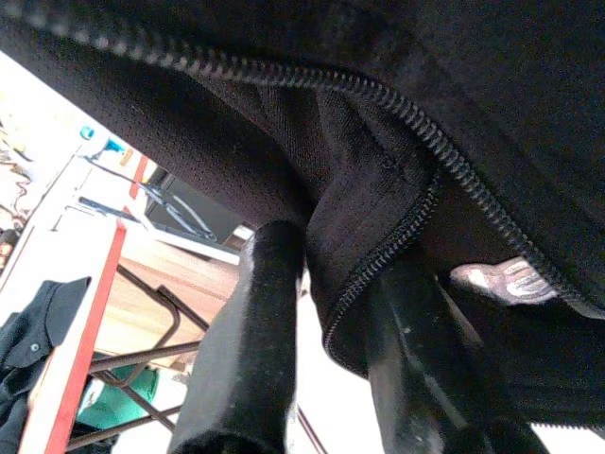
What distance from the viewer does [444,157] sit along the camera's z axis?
0.066 meters

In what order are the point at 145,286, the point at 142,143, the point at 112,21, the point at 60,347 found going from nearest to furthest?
the point at 112,21, the point at 142,143, the point at 60,347, the point at 145,286

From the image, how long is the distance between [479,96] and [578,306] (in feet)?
0.166

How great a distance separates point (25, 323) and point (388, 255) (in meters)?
0.738

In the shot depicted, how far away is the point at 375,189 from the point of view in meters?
0.073

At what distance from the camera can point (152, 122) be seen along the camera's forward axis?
0.267 feet

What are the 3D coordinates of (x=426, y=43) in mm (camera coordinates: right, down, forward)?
(20, -30, 60)

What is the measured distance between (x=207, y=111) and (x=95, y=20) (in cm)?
2.7

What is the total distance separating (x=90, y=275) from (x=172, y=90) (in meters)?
0.666

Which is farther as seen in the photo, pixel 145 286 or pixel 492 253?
pixel 145 286

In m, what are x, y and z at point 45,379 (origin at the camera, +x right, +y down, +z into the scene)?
(-0.384, 0.226, 0.565)

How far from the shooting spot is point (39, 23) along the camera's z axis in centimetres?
6.2

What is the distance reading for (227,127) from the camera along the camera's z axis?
8.7cm

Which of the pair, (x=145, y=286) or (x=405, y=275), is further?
(x=145, y=286)

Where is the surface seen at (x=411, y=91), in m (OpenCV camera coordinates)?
(0.018, -0.023, 0.063)

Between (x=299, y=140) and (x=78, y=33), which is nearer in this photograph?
(x=78, y=33)

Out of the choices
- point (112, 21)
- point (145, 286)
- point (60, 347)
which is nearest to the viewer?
point (112, 21)

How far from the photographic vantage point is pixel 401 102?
0.207 ft

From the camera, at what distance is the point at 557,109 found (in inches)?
2.48

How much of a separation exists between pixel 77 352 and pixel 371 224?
0.554 m

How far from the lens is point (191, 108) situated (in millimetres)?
83

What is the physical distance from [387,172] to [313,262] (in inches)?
1.06

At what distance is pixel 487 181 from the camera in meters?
0.067
